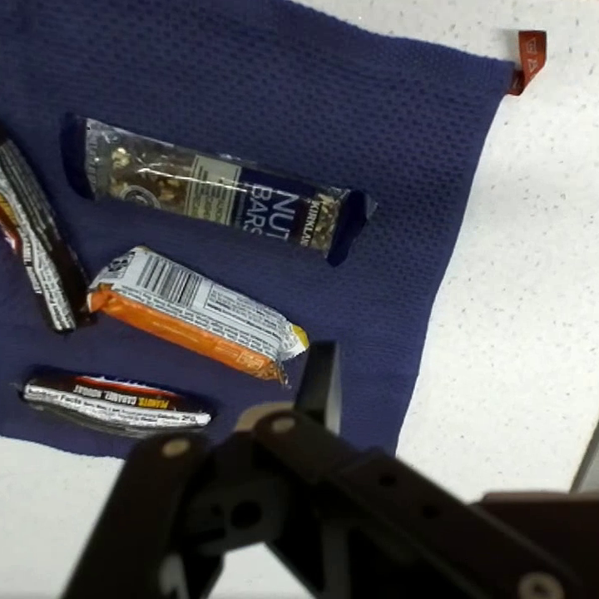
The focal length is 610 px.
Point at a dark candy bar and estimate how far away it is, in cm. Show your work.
Pixel: (215, 188)
Edge pixels: (63, 152), (359, 231)
Size in pixels = sqrt((359 - 63)^2 + (231 - 152)^2) = 306 px
True size ≈ 15.7 cm
Depth = focal length * true size / size in pixels = 610 * 15.7 / 306 = 31.3 cm
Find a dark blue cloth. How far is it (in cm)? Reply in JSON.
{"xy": [245, 77], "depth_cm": 29.8}
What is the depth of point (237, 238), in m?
0.350
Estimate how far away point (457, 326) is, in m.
0.399
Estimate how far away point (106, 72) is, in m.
0.294
